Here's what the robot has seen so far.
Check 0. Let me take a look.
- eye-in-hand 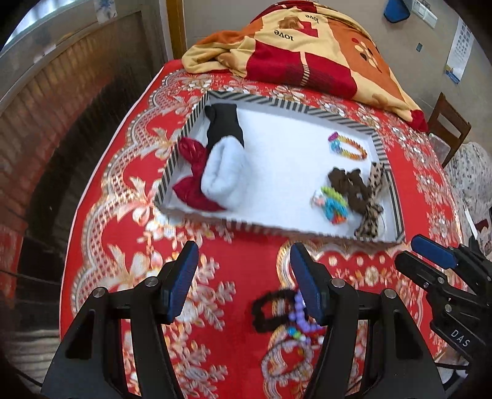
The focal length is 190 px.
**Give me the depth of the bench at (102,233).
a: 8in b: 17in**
a

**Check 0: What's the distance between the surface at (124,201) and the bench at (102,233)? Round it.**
2in

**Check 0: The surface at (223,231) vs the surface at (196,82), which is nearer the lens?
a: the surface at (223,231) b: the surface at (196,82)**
a

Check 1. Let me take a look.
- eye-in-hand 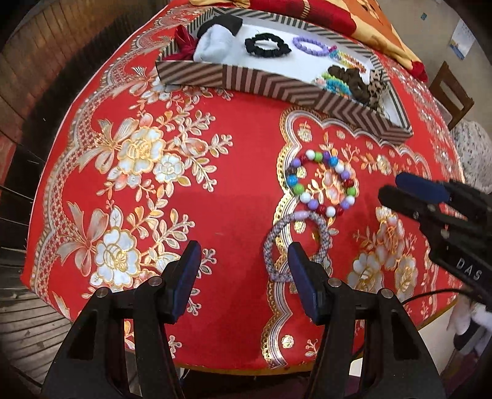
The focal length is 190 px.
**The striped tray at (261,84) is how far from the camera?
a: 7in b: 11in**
a

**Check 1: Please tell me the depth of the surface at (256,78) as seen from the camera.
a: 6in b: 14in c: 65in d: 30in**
a

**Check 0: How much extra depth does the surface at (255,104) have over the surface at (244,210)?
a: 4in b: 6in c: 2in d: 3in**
d

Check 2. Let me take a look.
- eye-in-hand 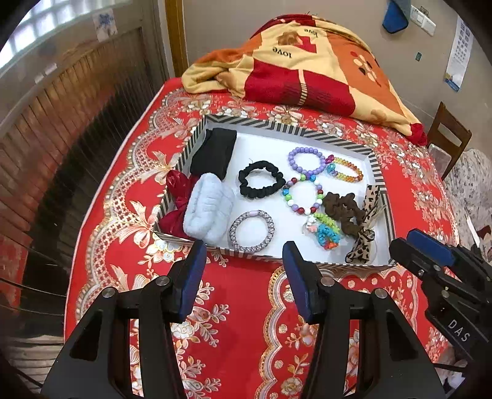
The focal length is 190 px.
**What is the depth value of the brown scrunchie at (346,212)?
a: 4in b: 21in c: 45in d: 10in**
d

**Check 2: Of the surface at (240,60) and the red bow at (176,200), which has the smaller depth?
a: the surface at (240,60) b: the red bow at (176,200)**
b

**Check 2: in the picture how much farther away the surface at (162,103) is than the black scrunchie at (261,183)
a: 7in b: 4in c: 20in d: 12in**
b

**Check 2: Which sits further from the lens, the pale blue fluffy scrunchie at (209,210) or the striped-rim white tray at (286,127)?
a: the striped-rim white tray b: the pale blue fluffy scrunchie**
a

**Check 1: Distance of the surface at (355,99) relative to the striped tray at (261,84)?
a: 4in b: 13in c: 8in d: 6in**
d

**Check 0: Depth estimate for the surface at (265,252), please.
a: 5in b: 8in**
b

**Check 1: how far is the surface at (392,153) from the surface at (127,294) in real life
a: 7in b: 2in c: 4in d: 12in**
d

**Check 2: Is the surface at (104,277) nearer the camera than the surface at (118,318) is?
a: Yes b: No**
b

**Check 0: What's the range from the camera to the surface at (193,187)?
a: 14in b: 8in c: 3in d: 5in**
b

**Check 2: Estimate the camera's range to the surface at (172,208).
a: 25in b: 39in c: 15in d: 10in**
d

